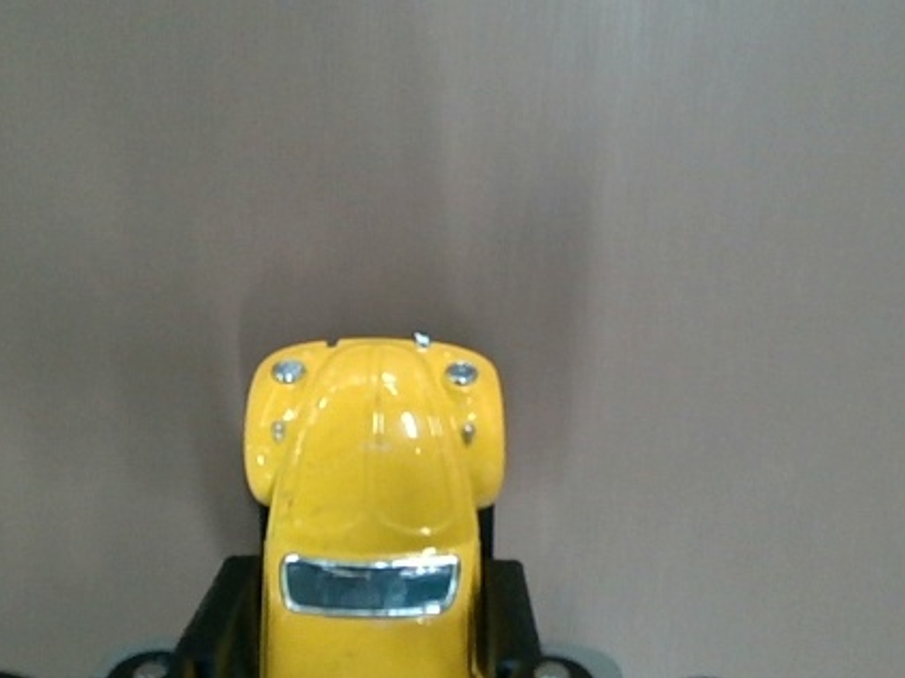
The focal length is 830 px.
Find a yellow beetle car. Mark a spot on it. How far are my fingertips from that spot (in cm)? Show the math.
Where the fingertips would meet: pixel (377, 606), depth ≈ 16.4 cm
Yellow beetle car: pixel (372, 434), depth ≈ 13.4 cm
Ahead = object depth − fingertip depth = 13.4 − 16.4 = -3.0 cm
Right of the fingertips ≈ 0.1 cm
Down from the fingertips ≈ -3.9 cm
Distance = √(ahead² + right² + down²) = √((-3.0)² + 0.1² + (-3.9)²) = 4.9 cm
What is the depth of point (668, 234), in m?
0.152
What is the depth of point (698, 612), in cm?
16.0
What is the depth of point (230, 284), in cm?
15.3
